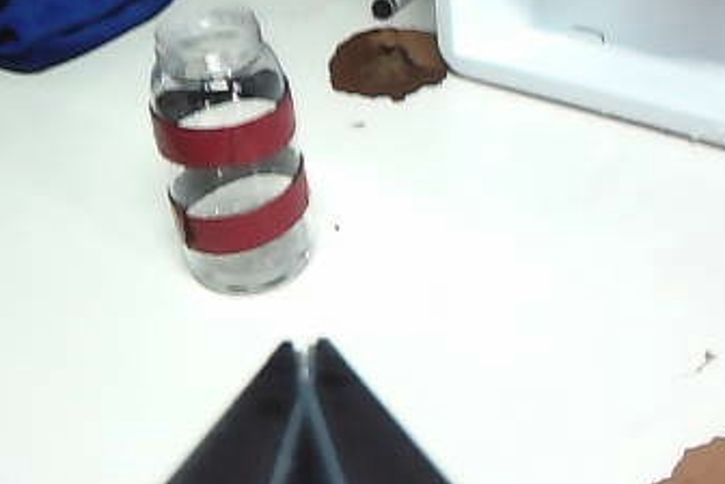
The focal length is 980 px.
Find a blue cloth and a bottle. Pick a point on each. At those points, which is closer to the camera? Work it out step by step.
Blue cloth: pixel (89, 1), depth ≈ 72.9 cm
Bottle: pixel (219, 87), depth ≈ 40.8 cm
Depths: 40.8 < 72.9
Closer to the camera: bottle
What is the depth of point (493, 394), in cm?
38.4
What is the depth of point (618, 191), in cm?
48.5
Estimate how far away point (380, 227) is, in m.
0.49
